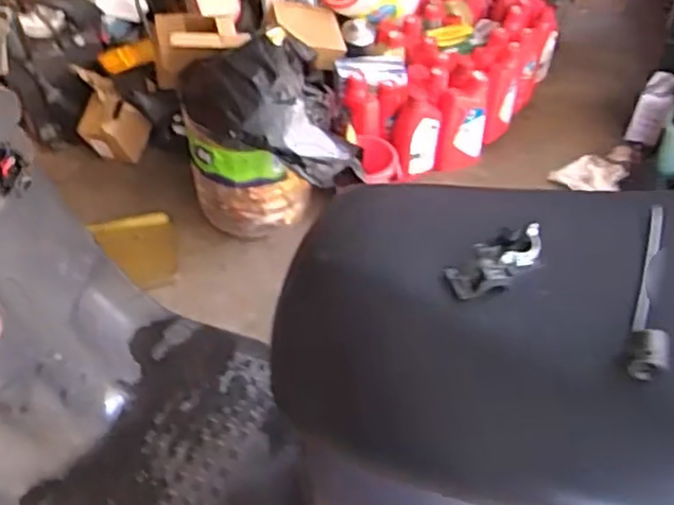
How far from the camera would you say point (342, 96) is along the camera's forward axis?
170.8 centimetres

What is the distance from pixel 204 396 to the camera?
0.951 metres

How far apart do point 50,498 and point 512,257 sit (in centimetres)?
68.7

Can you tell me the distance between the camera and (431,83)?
1.699 meters

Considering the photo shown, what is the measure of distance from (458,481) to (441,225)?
0.169 m

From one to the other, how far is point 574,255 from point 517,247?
39 millimetres

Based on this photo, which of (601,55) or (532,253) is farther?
(601,55)

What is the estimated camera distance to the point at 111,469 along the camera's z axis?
889 millimetres

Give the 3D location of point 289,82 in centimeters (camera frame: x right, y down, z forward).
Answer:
(-9.1, -32.6, 132.6)

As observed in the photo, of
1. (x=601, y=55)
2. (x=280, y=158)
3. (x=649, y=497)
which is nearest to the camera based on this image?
(x=649, y=497)

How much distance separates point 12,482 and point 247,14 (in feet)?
4.549

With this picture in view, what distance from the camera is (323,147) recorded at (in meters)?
1.344

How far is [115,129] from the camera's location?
169.2cm

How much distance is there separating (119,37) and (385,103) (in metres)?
0.805

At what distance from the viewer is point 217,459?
0.876m

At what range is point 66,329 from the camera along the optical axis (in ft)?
2.880

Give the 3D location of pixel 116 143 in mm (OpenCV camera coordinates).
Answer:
(-542, -267, 1702)

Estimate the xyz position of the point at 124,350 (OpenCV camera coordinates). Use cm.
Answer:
(-30.8, 14.2, 100.6)

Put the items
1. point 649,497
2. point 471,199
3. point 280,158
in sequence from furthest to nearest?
point 280,158
point 471,199
point 649,497

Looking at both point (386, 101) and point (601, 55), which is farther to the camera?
point (601, 55)

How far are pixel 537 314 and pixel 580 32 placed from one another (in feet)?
7.691

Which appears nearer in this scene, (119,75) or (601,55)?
(119,75)

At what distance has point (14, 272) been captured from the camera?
2.637 ft
